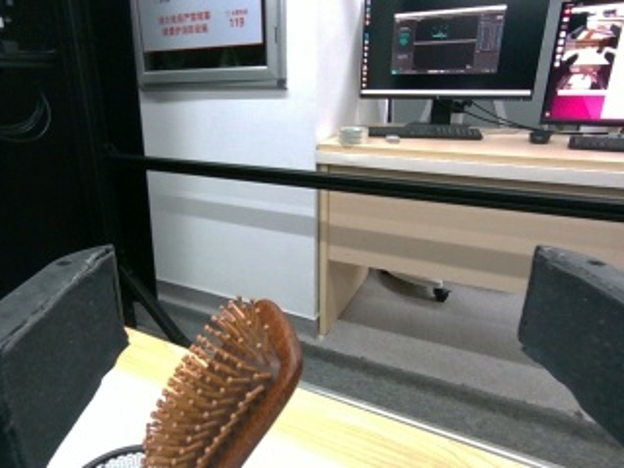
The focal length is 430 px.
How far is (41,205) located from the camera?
1.393m

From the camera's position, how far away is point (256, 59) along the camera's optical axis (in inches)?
53.01

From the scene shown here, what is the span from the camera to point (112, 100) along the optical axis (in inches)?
53.64

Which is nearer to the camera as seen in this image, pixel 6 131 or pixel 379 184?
pixel 379 184

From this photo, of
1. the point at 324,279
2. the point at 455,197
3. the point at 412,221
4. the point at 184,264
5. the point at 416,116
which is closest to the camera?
the point at 455,197

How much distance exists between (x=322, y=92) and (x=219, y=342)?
4.056 ft

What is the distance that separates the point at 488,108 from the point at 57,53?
1639mm

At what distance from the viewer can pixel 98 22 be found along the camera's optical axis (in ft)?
4.188

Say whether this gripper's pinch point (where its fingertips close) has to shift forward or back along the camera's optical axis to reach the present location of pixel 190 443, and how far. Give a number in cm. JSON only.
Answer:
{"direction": "forward", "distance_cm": 9.7}

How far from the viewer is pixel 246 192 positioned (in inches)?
61.15

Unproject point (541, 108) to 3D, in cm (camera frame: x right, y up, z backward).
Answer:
(75.6, 41.7, -145.5)

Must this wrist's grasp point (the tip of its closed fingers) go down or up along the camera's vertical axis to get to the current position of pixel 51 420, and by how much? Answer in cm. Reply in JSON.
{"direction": "down", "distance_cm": 2.4}

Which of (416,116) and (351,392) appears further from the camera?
(416,116)

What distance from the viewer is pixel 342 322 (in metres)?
1.757

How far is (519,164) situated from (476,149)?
18.0cm

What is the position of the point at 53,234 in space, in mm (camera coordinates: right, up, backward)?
(-926, -4, -1450)

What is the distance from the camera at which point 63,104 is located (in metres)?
1.377

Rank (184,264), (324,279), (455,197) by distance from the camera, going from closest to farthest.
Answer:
(455,197)
(324,279)
(184,264)

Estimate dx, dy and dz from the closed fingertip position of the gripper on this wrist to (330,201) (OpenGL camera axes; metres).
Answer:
(0.060, 0.116, -1.350)

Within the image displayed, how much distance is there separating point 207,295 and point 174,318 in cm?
16.7

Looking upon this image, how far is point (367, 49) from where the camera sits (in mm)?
1596

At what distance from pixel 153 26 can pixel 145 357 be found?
1313 millimetres

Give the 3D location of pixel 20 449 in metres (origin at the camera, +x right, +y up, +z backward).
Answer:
(-0.043, -0.032, -0.059)

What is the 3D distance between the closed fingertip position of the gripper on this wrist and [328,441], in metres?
0.385

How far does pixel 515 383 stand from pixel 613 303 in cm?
157.2

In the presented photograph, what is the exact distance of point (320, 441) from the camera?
436 mm

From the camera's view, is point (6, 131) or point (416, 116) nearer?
point (6, 131)
